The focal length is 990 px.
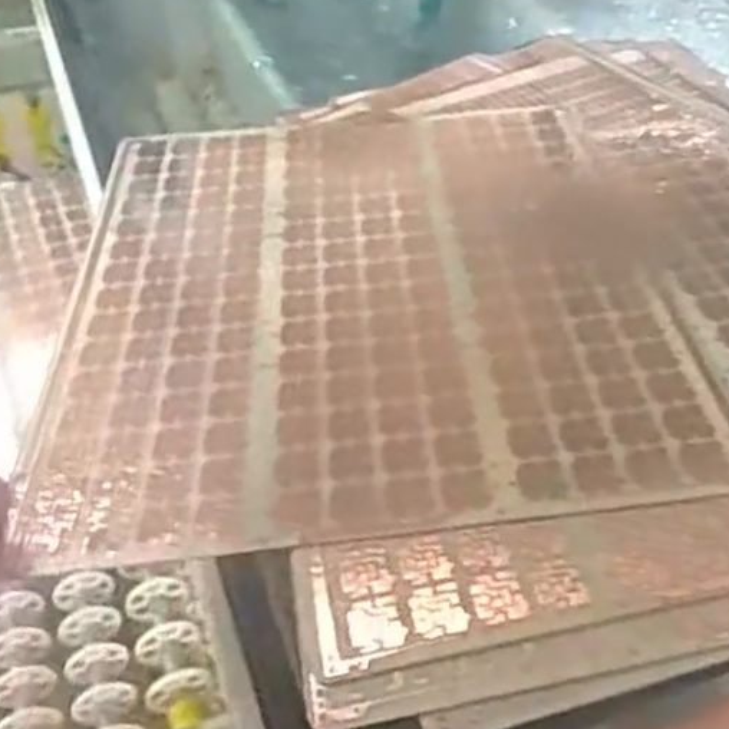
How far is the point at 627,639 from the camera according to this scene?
14.40 inches

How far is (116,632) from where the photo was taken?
2.236 feet

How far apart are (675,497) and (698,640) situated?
0.070 m

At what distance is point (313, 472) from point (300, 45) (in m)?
0.542

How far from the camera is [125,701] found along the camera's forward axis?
2.085 feet

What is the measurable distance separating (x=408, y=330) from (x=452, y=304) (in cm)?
3.2

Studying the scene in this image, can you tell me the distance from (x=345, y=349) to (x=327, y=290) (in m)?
0.058

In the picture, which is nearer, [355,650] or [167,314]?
[355,650]

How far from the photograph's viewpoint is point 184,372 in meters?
0.514

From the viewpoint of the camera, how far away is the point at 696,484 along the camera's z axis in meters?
0.418

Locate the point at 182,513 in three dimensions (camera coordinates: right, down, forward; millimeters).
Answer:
(-78, 63, 438)

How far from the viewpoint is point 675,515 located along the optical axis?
407 mm

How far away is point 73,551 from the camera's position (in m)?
0.427

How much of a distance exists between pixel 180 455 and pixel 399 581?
128 mm

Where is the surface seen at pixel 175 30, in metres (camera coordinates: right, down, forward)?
(-0.193, -0.343, 1.013)

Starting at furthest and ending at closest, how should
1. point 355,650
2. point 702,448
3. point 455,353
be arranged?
point 455,353
point 702,448
point 355,650

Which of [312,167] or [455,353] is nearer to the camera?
[455,353]

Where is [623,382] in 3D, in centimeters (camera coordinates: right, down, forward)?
(12.5, 0.8, 47.4)

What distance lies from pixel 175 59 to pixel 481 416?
2.257ft

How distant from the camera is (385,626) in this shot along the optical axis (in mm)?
382

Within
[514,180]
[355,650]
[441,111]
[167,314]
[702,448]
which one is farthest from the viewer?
[441,111]

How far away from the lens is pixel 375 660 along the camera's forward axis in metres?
0.372
